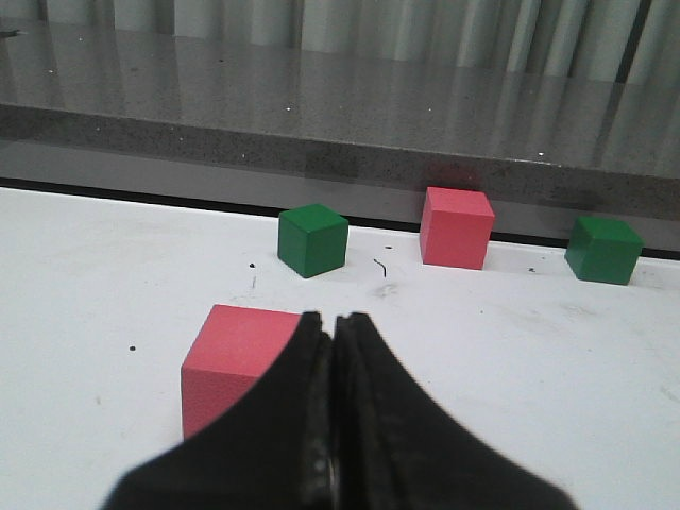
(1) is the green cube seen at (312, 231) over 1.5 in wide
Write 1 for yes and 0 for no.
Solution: 1
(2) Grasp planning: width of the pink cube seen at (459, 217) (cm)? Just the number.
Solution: 6.9
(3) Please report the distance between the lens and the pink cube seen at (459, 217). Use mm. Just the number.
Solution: 496
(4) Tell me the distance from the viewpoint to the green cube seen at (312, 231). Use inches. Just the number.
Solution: 18.1
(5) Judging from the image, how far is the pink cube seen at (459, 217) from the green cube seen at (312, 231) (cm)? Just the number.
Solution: 14.3
